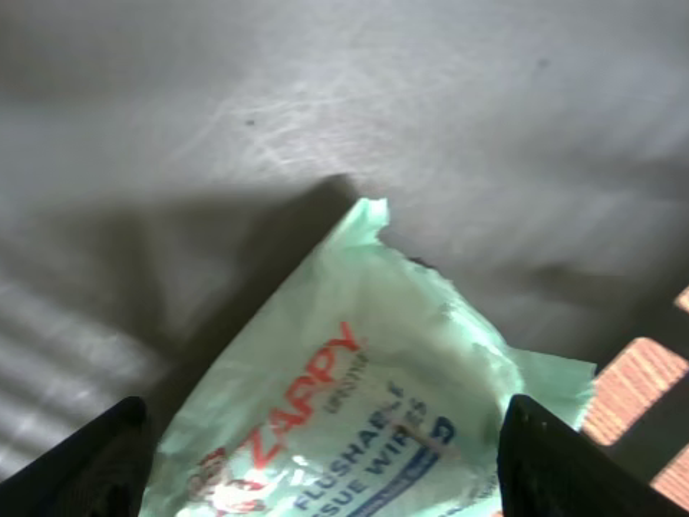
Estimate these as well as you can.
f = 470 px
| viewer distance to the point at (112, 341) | 103 millimeters |
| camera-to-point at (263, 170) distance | 100 millimeters |
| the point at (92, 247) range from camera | 96 millimeters |
